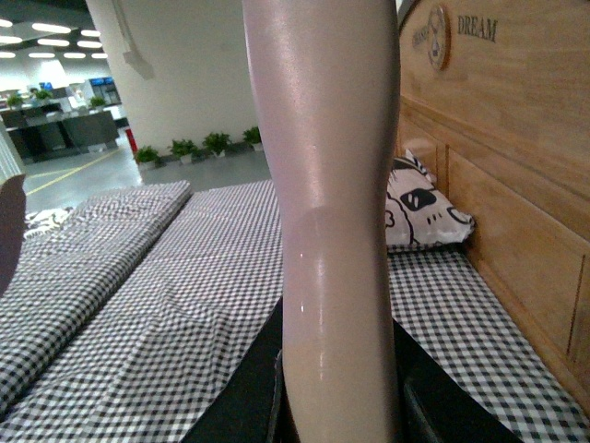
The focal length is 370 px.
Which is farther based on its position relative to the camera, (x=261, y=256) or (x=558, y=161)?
(x=261, y=256)

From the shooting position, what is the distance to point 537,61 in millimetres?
552

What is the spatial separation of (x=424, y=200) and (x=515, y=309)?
0.352 metres

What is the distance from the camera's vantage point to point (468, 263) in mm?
894

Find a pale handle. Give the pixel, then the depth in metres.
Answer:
[332, 230], 0.076 metres

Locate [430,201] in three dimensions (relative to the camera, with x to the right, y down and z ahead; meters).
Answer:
(0.351, -0.062, 0.945)

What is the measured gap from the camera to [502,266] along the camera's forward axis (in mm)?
736

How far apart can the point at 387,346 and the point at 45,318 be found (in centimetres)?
104.6

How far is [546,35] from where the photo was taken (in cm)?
52.6

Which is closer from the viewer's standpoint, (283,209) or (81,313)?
(283,209)

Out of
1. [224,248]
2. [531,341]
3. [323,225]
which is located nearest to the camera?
[323,225]

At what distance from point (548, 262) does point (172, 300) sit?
0.847m

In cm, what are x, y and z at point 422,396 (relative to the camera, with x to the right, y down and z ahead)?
(2.5, 3.3, 7.1)

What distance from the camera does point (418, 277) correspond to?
0.881 metres

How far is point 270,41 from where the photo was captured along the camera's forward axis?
0.283 ft

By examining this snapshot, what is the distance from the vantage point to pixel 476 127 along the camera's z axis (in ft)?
2.533

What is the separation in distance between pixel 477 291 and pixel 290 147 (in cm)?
83.5

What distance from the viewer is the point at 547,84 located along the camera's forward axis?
21.18 inches
